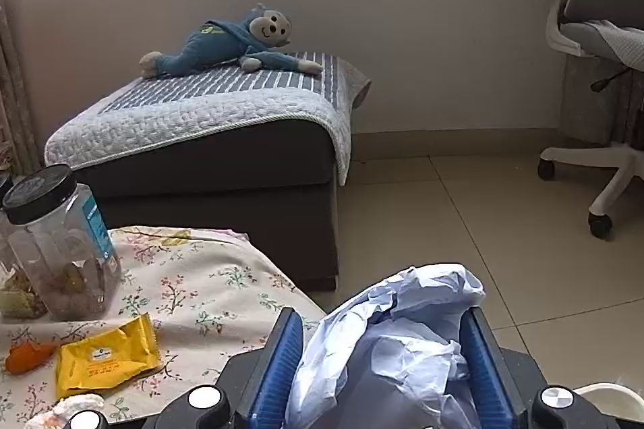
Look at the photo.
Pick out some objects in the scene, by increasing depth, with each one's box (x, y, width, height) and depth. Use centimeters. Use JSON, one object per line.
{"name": "clear plastic jar", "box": [3, 165, 118, 155], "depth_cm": 32.3}
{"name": "yellow snack packet", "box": [55, 314, 105, 86], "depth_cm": 32.4}
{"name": "blue plush toy", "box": [140, 4, 182, 74], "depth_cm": 83.7}

